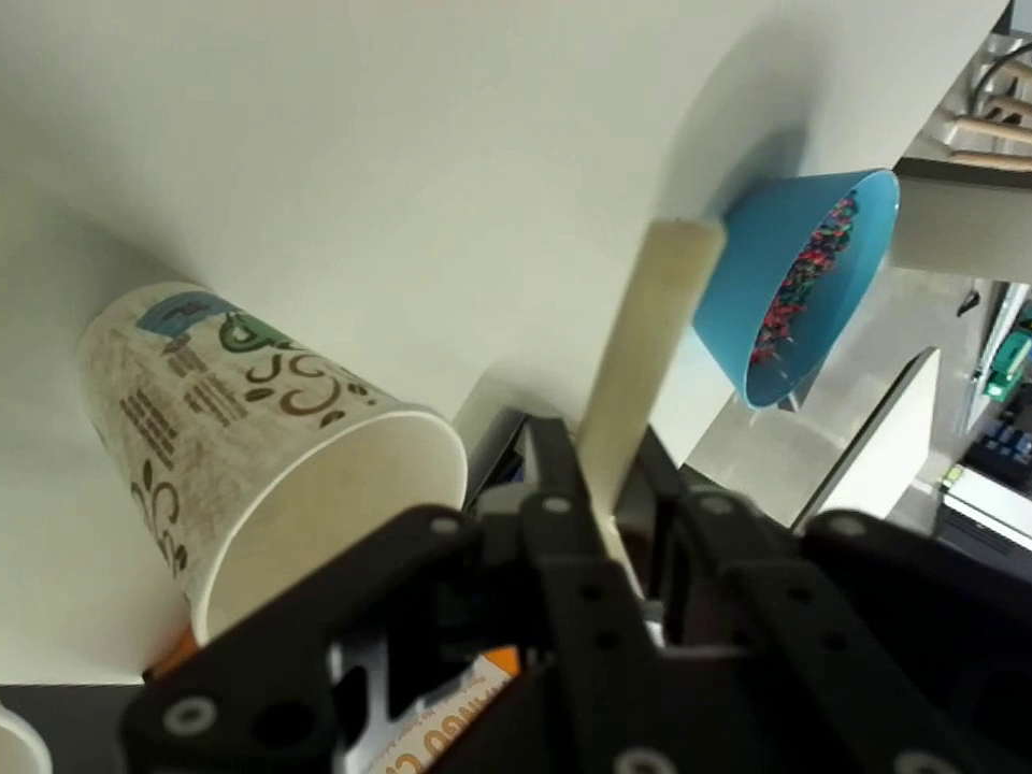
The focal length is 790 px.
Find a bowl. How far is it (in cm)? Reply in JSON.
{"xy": [774, 218], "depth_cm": 49.2}
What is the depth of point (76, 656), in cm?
32.0
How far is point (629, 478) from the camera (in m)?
0.153
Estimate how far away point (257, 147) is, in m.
0.260
